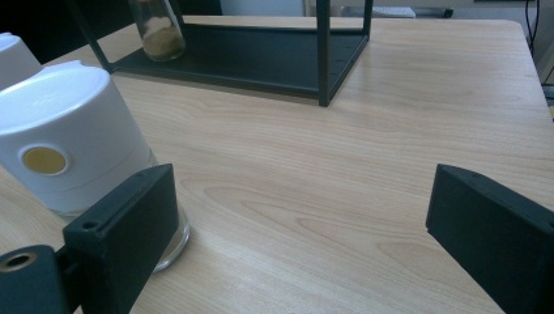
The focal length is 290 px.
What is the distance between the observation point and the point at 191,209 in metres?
0.246

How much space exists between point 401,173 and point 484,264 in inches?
7.05

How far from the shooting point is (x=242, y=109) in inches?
14.00

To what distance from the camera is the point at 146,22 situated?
421 millimetres

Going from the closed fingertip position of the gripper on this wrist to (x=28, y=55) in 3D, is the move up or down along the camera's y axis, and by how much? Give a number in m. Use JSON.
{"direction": "up", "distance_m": 0.081}

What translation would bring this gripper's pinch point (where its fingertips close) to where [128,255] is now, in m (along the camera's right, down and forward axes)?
(-0.044, 0.017, -0.046)

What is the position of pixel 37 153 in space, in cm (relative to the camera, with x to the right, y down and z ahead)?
(-9.8, -0.1, 11.6)

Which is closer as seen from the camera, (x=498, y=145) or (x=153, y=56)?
(x=498, y=145)

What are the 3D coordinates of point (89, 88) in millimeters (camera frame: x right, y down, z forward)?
(-86, -31, 129)

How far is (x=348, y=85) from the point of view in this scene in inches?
14.35

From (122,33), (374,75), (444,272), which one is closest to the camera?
(444,272)

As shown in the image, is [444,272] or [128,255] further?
[444,272]

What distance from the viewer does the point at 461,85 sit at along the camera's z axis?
32.9 cm

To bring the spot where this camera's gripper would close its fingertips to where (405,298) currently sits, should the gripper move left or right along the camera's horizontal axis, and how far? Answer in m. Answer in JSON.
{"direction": "right", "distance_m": 0.069}

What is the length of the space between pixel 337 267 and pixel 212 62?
362 mm

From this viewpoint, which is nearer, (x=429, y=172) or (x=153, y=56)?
(x=429, y=172)

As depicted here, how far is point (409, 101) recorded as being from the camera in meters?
0.322

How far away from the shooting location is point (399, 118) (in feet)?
0.992

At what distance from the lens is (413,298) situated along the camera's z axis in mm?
170

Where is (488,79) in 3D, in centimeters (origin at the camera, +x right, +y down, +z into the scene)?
(24.9, -9.2, 33.2)

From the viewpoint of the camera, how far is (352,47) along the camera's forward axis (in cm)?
41.4

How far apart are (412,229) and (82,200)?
0.206 meters

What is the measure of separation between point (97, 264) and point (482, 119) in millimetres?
335

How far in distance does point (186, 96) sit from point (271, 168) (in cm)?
20.1

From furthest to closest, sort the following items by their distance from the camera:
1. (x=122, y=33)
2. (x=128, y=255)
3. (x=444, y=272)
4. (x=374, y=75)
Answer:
(x=122, y=33)
(x=374, y=75)
(x=444, y=272)
(x=128, y=255)

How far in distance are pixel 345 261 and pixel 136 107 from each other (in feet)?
1.126

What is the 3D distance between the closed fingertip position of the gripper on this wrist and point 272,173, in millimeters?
154
